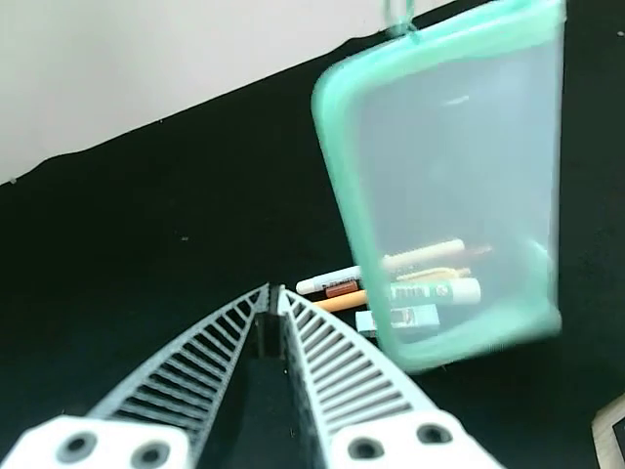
### What's the depth of the spot at 187,308 in this frame in centimeters? Tell me briefly.
I'd say 38.8 cm.

### What is the distance between the camera and the spot at 135,85 in centimeters? Tell me briefly.
I'd estimate 54.2 cm.

### Depth to the spot at 186,187, please. Report lengths in centimeters. Tell me briefly.
I'd estimate 45.7 cm.

### Work out how far the spot at 97,281 is from the camera's viewpoint. Report lengths in centimeters. Tell me briefly.
Close to 40.6 cm.

### Which has more distance from the camera: the spot at 50,313 or the spot at 220,67? Tell me briefly.
The spot at 220,67 is further away.

### What is the distance between the camera and the spot at 22,161 in centimeters? Tell me briefly.
54.3 cm or so.

